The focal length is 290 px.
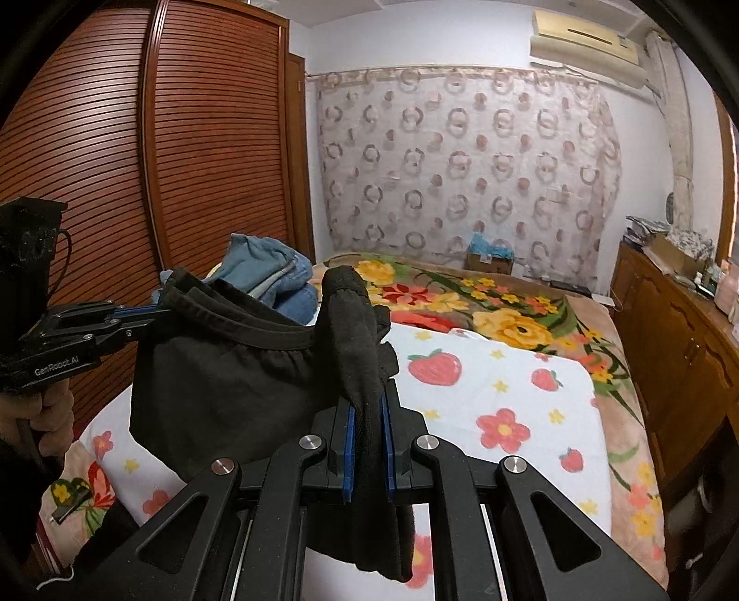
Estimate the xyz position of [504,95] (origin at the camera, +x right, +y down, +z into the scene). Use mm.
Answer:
(892, -1457, 1310)

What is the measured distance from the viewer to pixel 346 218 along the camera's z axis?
2.22 metres

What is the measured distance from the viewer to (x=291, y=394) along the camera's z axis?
0.17 m

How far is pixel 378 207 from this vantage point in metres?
2.07

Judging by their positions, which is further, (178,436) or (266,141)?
(266,141)

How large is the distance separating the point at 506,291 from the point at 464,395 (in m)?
1.01

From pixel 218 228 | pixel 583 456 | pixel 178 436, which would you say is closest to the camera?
pixel 178 436

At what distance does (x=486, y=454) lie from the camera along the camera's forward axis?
0.28 metres

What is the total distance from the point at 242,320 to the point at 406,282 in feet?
3.72

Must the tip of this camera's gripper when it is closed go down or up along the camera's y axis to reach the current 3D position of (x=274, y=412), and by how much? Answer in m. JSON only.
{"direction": "down", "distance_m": 0.023}

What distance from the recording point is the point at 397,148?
1.79 m

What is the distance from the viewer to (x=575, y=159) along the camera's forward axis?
4.276 ft

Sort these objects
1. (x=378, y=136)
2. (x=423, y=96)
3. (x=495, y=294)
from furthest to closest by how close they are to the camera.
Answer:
(x=378, y=136) → (x=423, y=96) → (x=495, y=294)

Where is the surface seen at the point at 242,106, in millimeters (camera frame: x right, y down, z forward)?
(-498, -834, 835)

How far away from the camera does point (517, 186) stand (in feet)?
5.25

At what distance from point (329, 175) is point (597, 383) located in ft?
7.20

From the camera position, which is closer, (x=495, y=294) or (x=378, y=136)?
(x=495, y=294)

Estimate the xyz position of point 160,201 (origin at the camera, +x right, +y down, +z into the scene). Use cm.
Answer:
(-64.1, -35.6, 66.7)

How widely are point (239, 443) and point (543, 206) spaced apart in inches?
80.96

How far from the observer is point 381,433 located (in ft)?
0.32

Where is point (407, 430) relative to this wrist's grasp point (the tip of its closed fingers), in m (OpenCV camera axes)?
(0.012, 0.000, -0.041)

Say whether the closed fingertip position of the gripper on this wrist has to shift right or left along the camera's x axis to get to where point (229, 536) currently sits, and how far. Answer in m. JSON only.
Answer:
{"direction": "left", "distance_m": 0.036}

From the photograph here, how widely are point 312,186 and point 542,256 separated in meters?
1.82

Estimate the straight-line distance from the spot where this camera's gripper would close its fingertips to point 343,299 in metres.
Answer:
0.05

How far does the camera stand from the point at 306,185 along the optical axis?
205.8cm

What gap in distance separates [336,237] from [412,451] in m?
2.38

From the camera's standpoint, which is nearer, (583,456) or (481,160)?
(583,456)
